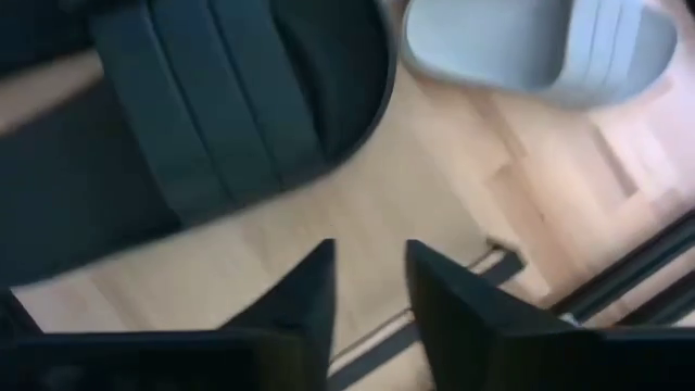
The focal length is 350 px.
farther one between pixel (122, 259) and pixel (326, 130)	pixel (122, 259)
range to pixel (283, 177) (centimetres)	17.8
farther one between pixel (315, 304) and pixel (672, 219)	pixel (672, 219)
